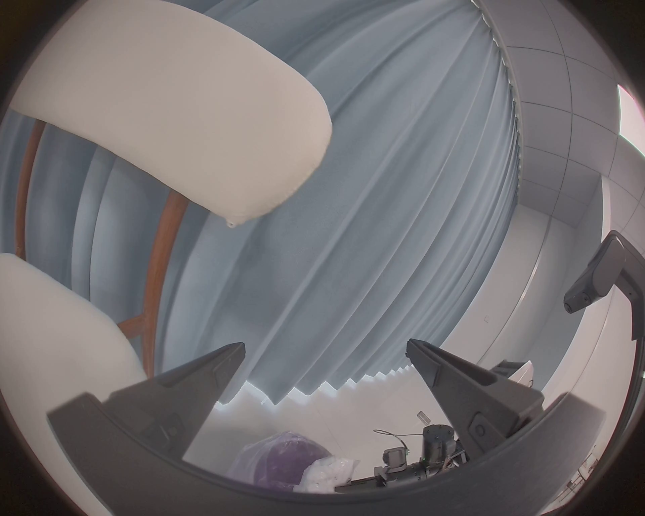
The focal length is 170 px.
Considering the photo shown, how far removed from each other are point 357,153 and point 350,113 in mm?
102

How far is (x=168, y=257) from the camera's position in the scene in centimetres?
17.3

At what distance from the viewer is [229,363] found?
0.078m

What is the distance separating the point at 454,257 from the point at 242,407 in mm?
1170

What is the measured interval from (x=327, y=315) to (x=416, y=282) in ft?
1.400

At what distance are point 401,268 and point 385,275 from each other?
63 millimetres

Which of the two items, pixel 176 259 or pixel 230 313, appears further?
pixel 230 313

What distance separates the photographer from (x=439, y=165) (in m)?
0.408

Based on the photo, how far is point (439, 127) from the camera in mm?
397

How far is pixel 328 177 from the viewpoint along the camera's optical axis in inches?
12.78

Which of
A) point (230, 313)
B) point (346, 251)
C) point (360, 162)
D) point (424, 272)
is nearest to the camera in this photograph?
point (360, 162)

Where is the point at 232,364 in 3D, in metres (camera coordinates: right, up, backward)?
(-0.050, -0.058, -0.080)

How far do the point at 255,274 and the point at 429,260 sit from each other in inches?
26.26

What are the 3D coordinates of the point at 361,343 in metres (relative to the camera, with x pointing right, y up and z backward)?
(0.180, -0.390, -0.744)

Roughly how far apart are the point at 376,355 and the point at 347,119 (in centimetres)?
103.5

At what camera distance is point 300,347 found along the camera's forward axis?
510mm

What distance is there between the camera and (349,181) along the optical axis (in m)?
0.323

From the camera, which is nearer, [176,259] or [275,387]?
[176,259]

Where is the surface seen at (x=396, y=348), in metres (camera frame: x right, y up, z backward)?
(0.484, -0.588, -1.008)

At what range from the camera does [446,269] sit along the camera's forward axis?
0.808m

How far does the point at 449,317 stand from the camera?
140.3 cm

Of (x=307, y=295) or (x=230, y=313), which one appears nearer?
(x=230, y=313)

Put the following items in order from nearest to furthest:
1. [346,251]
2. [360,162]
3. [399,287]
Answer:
1. [360,162]
2. [346,251]
3. [399,287]
